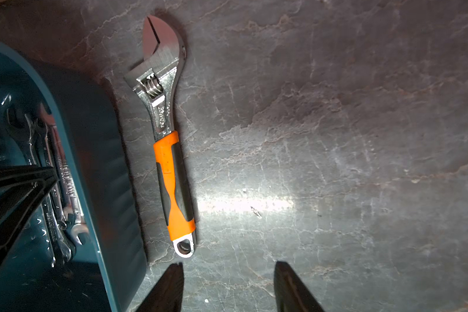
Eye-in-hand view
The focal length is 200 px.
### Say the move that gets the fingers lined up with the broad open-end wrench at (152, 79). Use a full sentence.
Aiming the tool tip at the broad open-end wrench at (152, 79) without moving forward requires 6.2 centimeters left and 7.3 centimeters up.

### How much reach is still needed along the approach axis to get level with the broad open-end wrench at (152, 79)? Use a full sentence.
The fingertips would draw even with the broad open-end wrench at (152, 79) after a forward move of 10.9 centimeters.

